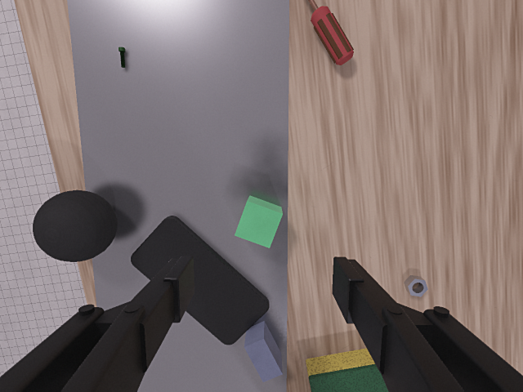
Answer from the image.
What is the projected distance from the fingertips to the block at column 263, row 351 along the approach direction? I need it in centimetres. About 13.5 cm
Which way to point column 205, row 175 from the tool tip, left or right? Left
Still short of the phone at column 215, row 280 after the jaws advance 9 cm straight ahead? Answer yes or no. Yes
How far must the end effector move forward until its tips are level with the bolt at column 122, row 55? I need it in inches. About 6.6 in
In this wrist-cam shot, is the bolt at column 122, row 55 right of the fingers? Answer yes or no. No
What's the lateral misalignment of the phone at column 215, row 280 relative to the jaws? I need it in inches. Left 2.1 in
